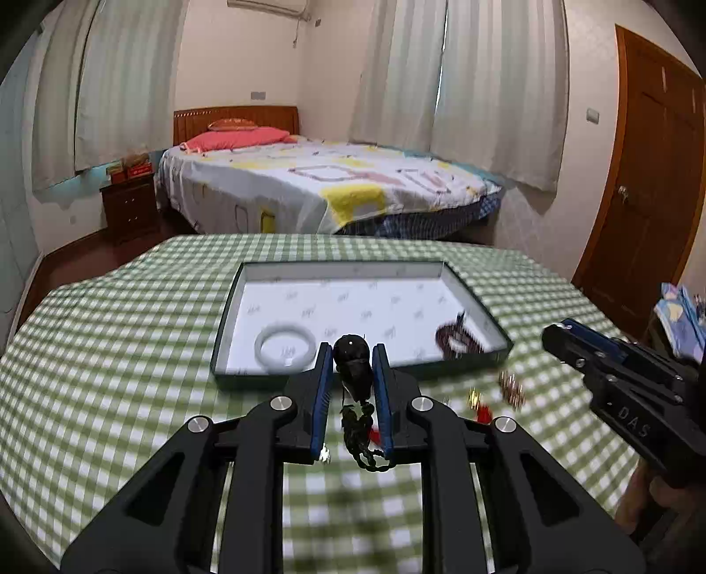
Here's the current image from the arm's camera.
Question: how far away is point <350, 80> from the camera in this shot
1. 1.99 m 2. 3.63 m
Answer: 1. 1.99 m

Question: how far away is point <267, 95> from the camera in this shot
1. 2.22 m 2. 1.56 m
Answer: 1. 2.22 m

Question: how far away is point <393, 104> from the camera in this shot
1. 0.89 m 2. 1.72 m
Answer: 2. 1.72 m

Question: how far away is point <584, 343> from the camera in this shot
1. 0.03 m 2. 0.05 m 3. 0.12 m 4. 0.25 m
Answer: 3. 0.12 m

